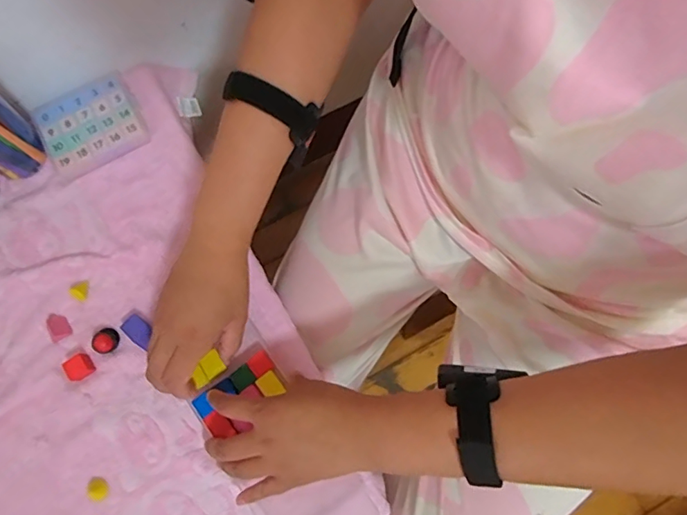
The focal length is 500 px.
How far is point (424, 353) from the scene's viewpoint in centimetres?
108.0

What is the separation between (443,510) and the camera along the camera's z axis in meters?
0.486

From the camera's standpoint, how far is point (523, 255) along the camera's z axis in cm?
43.4

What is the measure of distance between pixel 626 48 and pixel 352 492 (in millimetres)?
425

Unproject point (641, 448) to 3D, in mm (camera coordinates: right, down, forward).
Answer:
(167, 108, 295)

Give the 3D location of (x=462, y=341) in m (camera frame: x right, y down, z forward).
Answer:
(0.124, 0.089, 0.541)

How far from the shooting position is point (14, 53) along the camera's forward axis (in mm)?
509

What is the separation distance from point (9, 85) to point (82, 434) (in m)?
0.388

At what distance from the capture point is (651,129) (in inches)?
9.46

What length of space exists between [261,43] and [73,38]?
0.918 feet

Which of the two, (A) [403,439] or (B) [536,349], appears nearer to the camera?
(A) [403,439]

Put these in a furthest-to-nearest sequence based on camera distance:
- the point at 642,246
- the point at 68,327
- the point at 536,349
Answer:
the point at 68,327, the point at 536,349, the point at 642,246

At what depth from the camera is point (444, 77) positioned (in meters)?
0.416

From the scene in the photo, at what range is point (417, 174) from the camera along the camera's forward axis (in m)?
0.495

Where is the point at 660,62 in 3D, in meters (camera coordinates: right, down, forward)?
(0.135, -0.083, 0.225)

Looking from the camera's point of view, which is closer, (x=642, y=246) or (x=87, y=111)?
(x=642, y=246)

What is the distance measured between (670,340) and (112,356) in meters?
0.524

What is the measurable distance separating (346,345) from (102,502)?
0.949ft

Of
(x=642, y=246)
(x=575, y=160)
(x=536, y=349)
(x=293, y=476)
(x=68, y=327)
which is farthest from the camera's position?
(x=68, y=327)

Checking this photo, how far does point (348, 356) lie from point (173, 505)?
231mm

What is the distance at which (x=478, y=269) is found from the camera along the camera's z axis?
0.524m

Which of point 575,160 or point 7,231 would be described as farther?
point 7,231

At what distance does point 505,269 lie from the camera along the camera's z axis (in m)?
0.475
